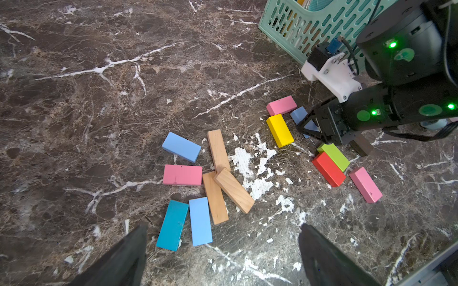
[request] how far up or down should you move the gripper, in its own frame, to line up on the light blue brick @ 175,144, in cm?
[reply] down by 3.9
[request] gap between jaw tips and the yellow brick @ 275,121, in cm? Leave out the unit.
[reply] 26.5
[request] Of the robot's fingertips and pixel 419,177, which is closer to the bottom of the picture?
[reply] the robot's fingertips
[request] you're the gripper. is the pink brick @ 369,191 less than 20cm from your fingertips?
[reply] no
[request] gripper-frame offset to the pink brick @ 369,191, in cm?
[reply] right by 28.5; down by 13.2; forward by 17.5
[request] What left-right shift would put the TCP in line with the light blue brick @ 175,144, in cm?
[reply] left by 8.2
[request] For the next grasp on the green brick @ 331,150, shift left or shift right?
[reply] right
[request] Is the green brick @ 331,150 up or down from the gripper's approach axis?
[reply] down
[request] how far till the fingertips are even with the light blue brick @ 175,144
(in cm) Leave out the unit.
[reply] 18.1
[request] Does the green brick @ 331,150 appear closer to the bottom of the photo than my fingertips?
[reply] no
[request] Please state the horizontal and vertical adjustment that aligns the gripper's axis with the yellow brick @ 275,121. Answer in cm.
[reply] right by 10.5; down by 2.3
